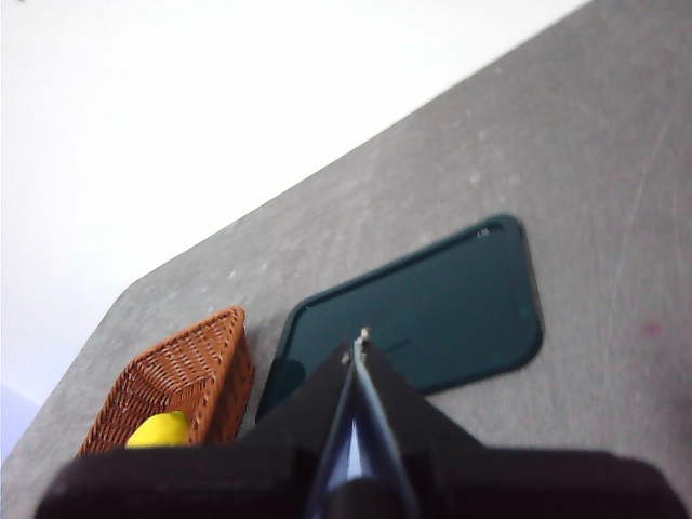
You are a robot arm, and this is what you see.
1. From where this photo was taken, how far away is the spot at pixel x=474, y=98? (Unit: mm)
Around 650 mm.
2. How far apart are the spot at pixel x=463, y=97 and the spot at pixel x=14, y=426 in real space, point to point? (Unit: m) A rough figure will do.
Somewhere around 1.20 m.
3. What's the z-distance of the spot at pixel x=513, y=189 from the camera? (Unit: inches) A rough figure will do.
18 in from the camera.
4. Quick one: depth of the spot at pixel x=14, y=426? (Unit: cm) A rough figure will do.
It's about 112 cm away.
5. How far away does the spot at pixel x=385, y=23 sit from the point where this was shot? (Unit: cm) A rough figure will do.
Around 69 cm.
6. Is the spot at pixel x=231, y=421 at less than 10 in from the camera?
No.
